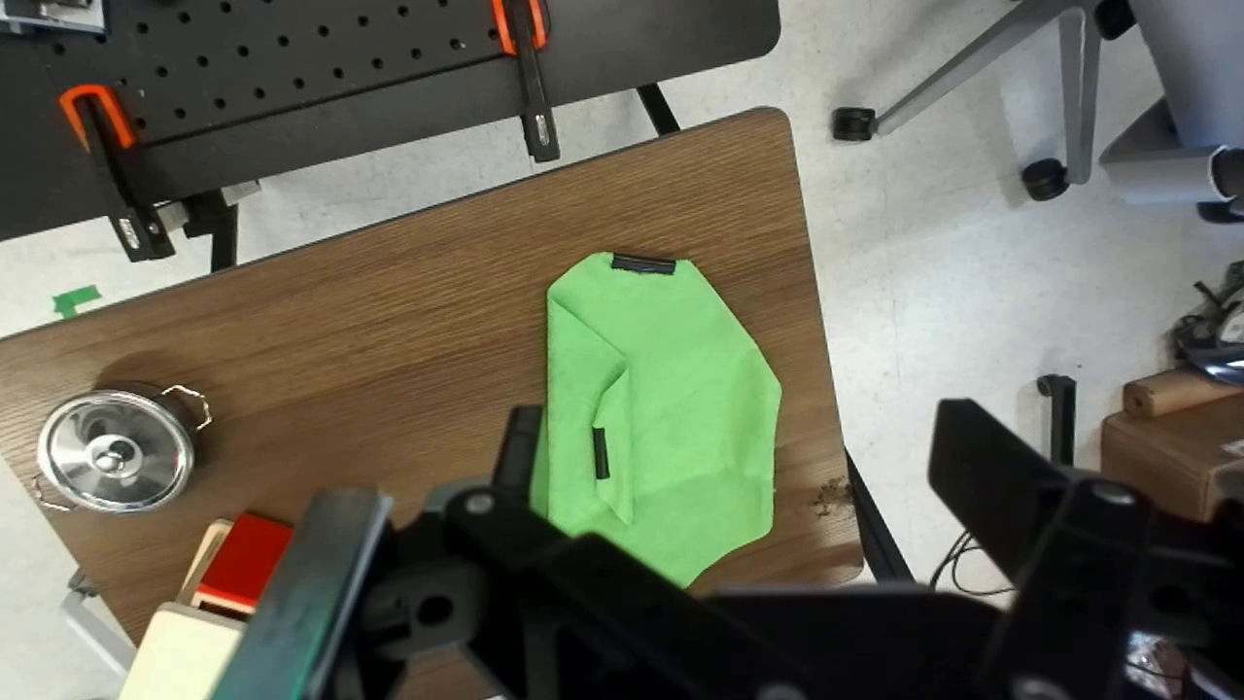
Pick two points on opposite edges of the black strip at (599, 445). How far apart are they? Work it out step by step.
True size ≈ 4.3 cm
Endpoints: (598, 427), (603, 479)
Size in the image = sqrt((603 - 598)^2 + (479 - 427)^2) = 52 px
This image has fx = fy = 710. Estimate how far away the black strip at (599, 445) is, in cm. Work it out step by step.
Depth = focal length * true size / size in the image = 710 * 4.3 / 52 = 58.7 cm
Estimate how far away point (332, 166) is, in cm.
112.0
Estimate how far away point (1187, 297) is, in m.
1.401
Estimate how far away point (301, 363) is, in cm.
53.6
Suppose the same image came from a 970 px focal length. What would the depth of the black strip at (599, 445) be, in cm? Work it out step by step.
Depth = focal length * true size / size in the image = 970 * 4.3 / 52 = 80.2 cm
